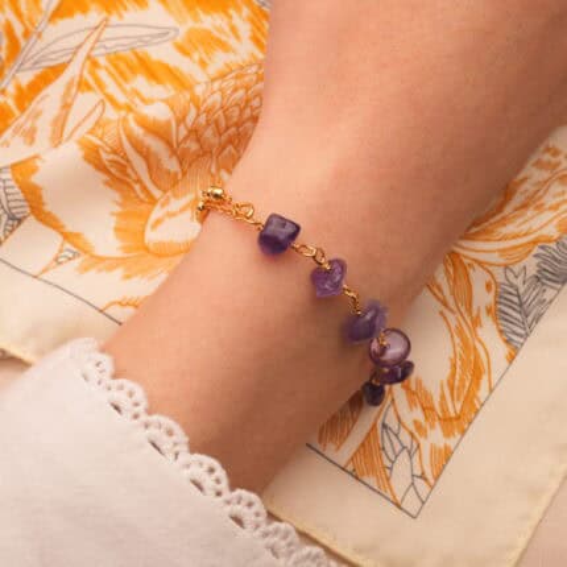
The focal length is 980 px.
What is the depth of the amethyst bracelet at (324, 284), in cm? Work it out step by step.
Edges: (215, 187), (390, 386)
Real span ≈ 6.4 cm
Span in pixels = √((390 − 215)² + (386 − 187)²) = 265 px
Depth = focal length × real span / span in pixels = 980 × 6.4 / 265 = 23.7 cm
